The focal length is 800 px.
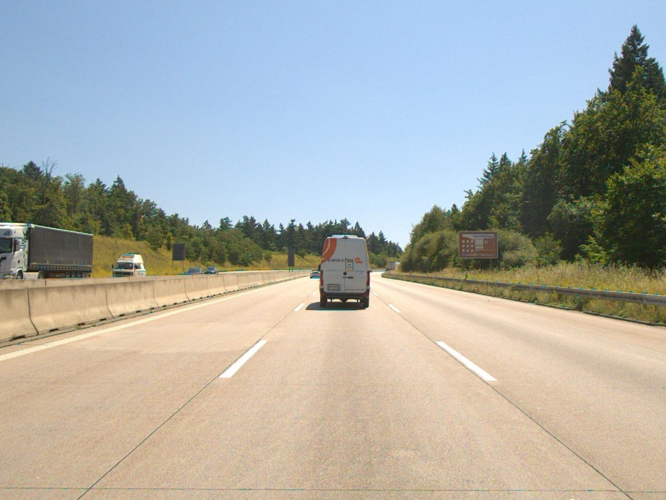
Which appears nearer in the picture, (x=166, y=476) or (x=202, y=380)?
(x=166, y=476)

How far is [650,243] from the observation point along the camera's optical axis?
2022 inches

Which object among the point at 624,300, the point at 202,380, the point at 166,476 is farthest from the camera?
the point at 624,300

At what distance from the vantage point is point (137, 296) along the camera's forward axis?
27123 millimetres

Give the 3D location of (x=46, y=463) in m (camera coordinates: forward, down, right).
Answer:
(6.17, 1.55, -2.18)

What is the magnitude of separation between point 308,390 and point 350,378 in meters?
1.13

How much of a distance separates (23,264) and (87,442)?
49.8 meters

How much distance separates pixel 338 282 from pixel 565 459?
75.8ft

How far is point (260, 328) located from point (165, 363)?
706 cm

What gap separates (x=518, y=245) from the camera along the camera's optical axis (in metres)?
76.3

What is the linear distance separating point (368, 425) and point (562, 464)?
212 cm

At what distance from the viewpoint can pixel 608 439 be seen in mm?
7055

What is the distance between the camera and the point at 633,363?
12.8 m

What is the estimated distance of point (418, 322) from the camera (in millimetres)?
22554

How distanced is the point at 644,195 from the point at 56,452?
169ft

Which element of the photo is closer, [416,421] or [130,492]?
[130,492]

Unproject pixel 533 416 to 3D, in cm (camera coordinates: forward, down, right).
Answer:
(824, 164, 208)

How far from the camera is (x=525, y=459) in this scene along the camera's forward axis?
6.26 metres

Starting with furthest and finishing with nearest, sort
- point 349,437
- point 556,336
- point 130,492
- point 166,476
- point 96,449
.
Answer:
point 556,336 > point 349,437 > point 96,449 > point 166,476 > point 130,492

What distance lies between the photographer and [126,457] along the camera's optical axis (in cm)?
631

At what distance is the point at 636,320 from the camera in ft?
77.4

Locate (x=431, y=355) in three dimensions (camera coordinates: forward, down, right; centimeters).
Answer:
(1378, 174, 169)

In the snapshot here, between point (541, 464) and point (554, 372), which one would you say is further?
point (554, 372)
